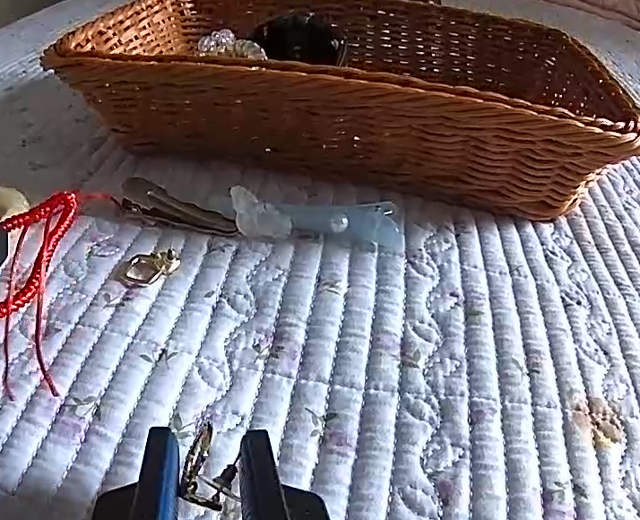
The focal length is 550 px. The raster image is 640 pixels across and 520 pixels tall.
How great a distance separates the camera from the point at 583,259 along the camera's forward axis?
23.8cm

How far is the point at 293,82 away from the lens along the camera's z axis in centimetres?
20.6

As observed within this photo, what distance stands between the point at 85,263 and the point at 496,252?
0.169 metres

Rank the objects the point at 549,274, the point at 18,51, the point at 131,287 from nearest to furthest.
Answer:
the point at 131,287 → the point at 549,274 → the point at 18,51

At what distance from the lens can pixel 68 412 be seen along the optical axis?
0.479 ft

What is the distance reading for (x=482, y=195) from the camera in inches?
9.78

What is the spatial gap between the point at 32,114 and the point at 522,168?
29.6 cm

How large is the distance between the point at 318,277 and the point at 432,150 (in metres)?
0.078

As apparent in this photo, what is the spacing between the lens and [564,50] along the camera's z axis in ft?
1.033

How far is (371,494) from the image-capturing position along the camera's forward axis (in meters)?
0.138

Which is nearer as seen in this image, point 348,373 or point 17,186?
point 348,373

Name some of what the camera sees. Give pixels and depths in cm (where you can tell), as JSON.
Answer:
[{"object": "red cord bracelet", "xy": [23, 264]}, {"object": "quilt", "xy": [523, 387], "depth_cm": 17.0}]

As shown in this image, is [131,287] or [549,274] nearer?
[131,287]

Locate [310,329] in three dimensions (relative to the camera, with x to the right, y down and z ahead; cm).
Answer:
(-0.3, 2.3, 18.6)

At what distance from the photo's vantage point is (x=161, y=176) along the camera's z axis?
0.851ft

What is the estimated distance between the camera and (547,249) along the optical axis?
0.241 meters

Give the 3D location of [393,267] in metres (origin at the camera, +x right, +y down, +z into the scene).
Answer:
(0.028, 0.003, 0.213)

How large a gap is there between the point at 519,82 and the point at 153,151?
0.800ft
